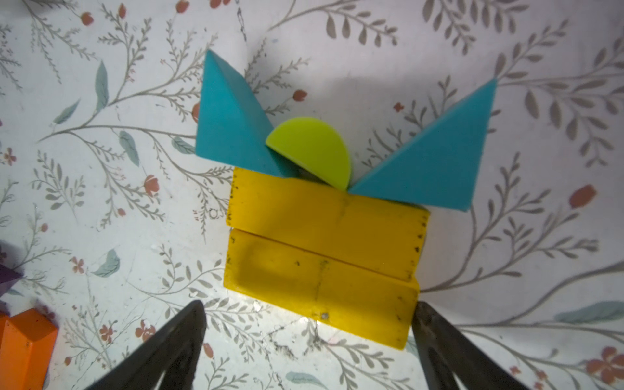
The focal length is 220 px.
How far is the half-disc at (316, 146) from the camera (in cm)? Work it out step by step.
Actual size ~ 3.2 cm
Edges: (280, 124), (351, 168)
Size in the image = sqrt((351 - 280)**2 + (168 - 124)**2) = 84 px
Depth = focal length * actual size / size in the image = 220 * 3.2 / 84 = 8.4 cm
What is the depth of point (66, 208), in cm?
15.5
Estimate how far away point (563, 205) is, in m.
0.090
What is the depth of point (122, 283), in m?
0.149
